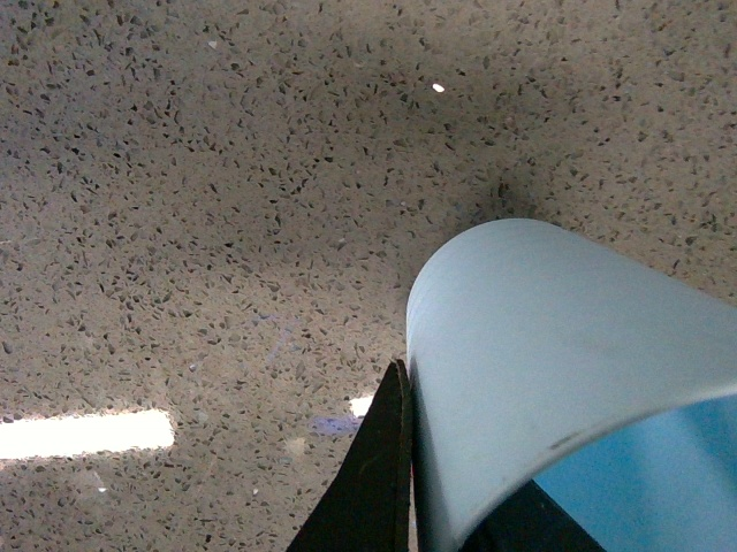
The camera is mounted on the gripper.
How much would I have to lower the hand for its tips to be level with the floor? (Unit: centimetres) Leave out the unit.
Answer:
5.3
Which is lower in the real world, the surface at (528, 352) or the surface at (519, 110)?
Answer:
surface at (519, 110)
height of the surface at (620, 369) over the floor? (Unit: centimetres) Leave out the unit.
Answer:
9.3
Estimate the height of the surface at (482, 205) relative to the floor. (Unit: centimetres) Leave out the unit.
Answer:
0.0
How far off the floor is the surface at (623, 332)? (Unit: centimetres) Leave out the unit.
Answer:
8.5
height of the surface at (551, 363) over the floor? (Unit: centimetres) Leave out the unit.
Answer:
8.6
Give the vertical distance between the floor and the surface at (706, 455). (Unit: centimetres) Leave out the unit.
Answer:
6.0
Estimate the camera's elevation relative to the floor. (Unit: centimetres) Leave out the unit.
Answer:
14.7
